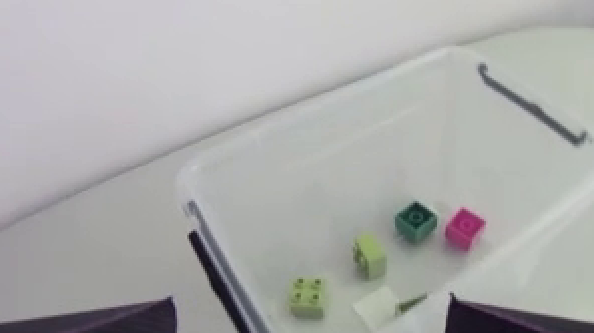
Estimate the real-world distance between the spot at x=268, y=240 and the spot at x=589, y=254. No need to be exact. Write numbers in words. thirty-four centimetres
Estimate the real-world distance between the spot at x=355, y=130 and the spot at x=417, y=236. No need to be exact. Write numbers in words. fourteen centimetres
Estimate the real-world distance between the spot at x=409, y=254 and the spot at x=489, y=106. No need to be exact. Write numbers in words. seventeen centimetres
